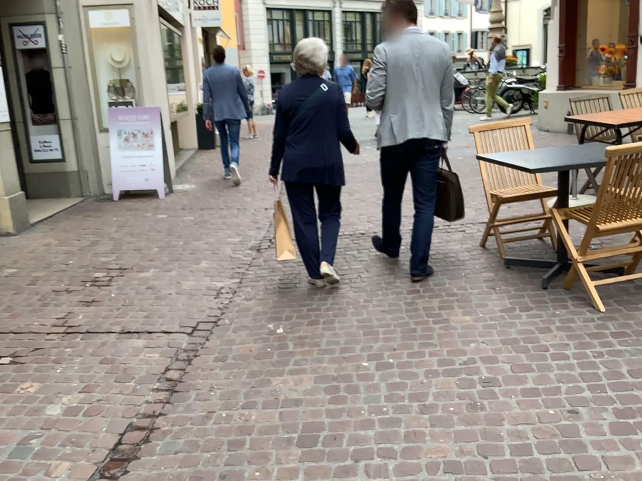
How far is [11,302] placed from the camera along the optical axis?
4622 mm

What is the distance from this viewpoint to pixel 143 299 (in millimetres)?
4578

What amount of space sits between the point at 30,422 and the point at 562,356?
8.17 feet

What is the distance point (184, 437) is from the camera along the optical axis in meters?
2.82

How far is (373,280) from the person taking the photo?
464cm

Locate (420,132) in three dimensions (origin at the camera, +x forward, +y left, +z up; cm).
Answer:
(434, -63, 69)

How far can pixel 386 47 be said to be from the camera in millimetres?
4304

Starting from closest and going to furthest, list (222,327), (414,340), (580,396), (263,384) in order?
(580,396) → (263,384) → (414,340) → (222,327)

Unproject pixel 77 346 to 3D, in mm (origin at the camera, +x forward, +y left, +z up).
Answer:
(3814, 1402, -611)

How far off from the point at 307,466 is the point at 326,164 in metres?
2.21

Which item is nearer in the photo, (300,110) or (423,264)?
(300,110)

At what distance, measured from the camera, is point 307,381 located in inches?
127

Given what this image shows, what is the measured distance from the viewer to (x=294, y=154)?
4.27 meters

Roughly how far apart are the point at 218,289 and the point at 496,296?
188cm

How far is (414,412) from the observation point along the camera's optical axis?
2831 millimetres

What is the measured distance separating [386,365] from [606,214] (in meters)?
1.45

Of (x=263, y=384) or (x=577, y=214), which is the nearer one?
(x=263, y=384)

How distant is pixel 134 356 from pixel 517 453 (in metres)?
2.13

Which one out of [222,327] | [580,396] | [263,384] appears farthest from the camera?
[222,327]

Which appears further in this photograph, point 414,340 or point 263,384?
point 414,340

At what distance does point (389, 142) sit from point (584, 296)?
5.01ft

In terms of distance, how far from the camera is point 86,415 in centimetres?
304

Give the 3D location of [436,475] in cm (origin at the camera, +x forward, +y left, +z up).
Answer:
(239, -41, -84)
